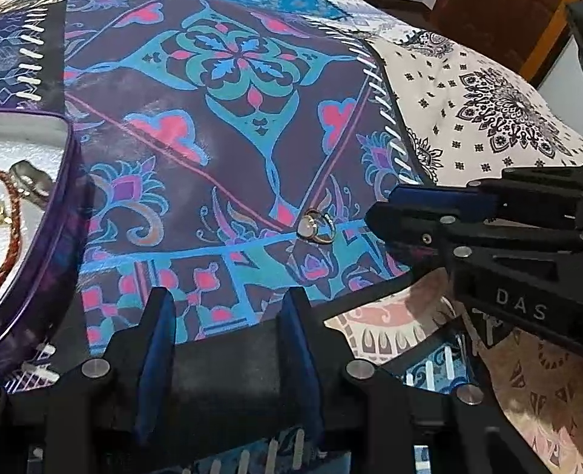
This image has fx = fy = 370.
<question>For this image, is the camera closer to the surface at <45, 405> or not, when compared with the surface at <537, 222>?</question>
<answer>Yes.</answer>
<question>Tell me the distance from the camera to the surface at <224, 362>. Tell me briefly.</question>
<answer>The camera is 122 mm from the surface at <224, 362>.</answer>
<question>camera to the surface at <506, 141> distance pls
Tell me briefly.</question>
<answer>Roughly 218 mm.</answer>
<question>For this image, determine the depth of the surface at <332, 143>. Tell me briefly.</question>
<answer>It's 190 mm away.</answer>
